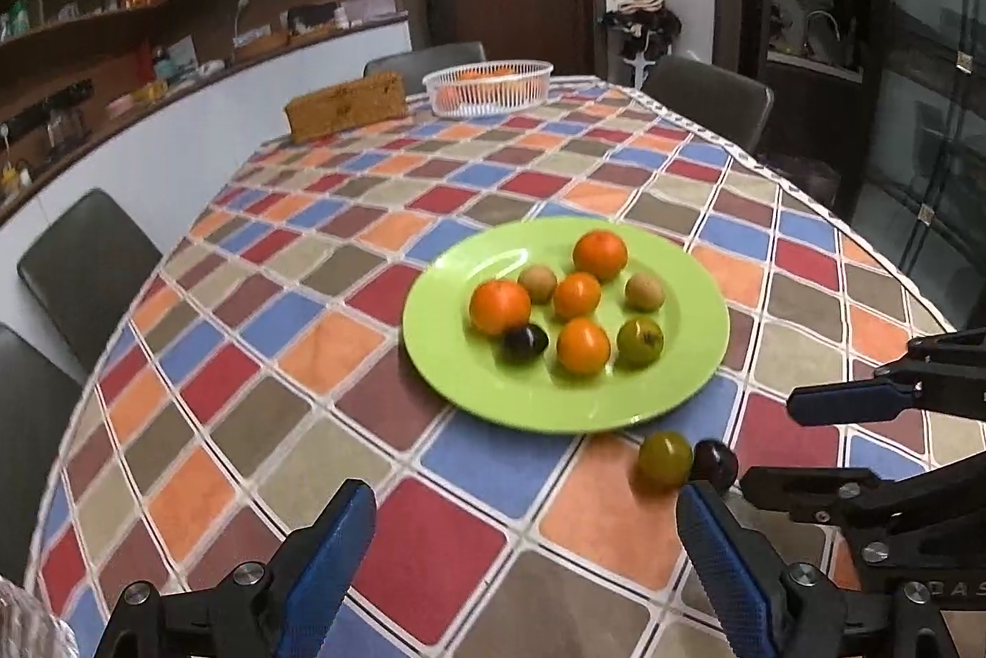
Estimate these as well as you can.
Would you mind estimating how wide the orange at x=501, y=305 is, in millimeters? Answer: 39 mm.
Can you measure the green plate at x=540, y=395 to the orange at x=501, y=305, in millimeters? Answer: 63 mm.
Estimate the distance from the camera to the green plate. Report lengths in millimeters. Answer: 244 mm.
